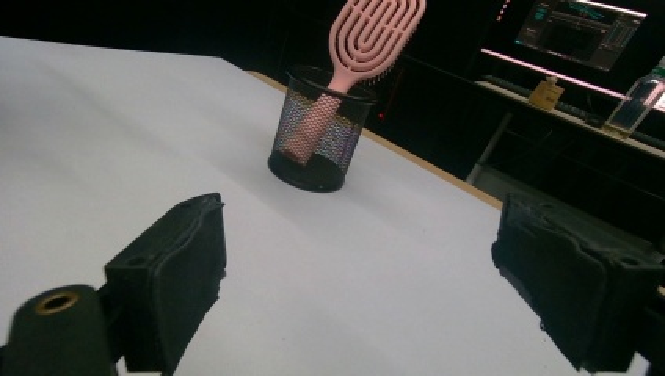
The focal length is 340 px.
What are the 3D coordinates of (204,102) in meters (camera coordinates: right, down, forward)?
(-0.167, -0.112, 0.446)

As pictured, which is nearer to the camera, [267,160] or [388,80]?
[267,160]

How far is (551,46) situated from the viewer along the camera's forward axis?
1402mm

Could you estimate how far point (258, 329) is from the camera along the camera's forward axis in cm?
18.4

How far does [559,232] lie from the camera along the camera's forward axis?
72 mm

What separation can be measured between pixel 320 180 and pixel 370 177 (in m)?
0.10

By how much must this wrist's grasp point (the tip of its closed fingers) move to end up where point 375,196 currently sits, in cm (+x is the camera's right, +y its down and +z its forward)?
(3.8, 0.3, 25.5)

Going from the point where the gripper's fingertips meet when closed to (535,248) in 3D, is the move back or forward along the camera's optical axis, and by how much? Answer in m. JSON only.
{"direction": "back", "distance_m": 0.035}

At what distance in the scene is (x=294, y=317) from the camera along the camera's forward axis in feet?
0.65

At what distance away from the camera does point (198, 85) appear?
0.50m

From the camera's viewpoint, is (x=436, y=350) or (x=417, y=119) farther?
(x=417, y=119)

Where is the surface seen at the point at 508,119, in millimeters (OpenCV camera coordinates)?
(812, -312, 1555)

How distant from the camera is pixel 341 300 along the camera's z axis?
0.22m

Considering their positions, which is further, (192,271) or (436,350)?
(436,350)

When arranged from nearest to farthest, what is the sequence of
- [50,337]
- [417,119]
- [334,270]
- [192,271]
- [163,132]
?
[50,337]
[192,271]
[334,270]
[163,132]
[417,119]

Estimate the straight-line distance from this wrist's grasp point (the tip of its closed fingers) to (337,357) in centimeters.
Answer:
11.2

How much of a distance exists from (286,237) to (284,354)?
9.7cm

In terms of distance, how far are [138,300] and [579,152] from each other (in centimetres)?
184.2

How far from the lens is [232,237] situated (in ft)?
0.79

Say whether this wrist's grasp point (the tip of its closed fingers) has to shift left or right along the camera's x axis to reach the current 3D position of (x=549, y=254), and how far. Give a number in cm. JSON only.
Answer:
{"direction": "right", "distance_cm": 3.9}

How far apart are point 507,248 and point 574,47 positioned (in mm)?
1682

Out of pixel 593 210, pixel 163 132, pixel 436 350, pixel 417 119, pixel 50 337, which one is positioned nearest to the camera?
pixel 50 337

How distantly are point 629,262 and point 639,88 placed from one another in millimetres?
1390

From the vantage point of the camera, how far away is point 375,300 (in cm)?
23.2

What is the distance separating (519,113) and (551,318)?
44.67 inches

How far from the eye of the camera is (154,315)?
0.200 ft

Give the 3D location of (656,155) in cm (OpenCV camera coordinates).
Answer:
(85.9, -8.5, 89.7)
